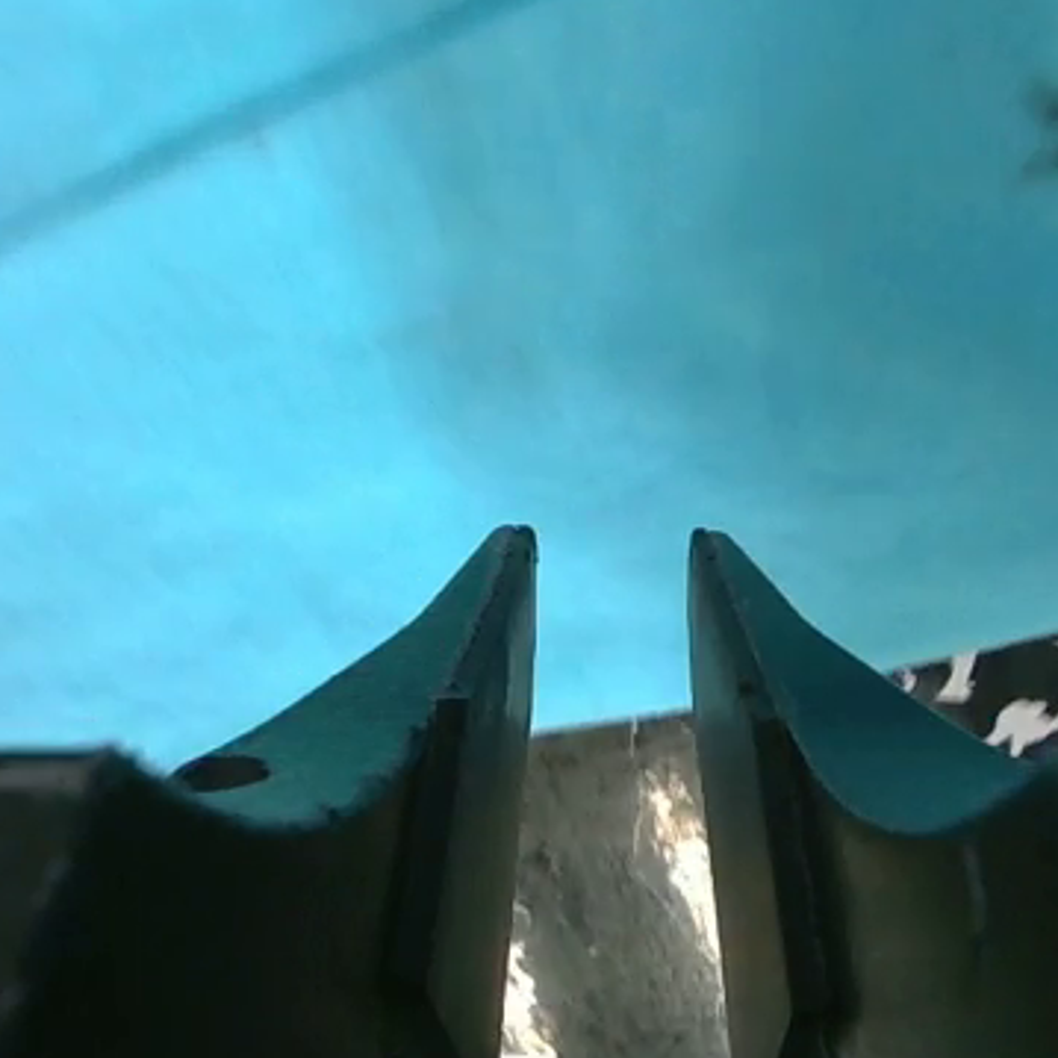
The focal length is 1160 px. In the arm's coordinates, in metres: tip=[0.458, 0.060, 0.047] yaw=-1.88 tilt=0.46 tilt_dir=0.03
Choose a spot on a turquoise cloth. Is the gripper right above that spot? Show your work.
Turquoise cloth: pixel (546, 104)
Spot straight below the gripper: (648, 427)
Error right in the picture ≈ -0.014 m
Error up in the picture ≈ 0.050 m
Picture right, in the arm's axes = (cos(yaw), sin(yaw)) = (cos(-1.88), sin(-1.88)) = (-0.304, -0.953)
Picture up, in the arm's axes = (-sin(yaw), cos(yaw)) = (0.953, -0.304)
Move = error right × picture right + error up × picture up = -0.014 × (-0.304, -0.953) + 0.050 × (0.953, -0.304) = (0.052, -0.002) m
Goal = tip + move = (0.458, 0.060) + (0.052, -0.002) = (0.510, 0.058) m
Length of the move = √(0.052² + (-0.002)²) = 0.052 m
Lined up (within 0.02 m)? 0.052 ≥ 0.02, so no
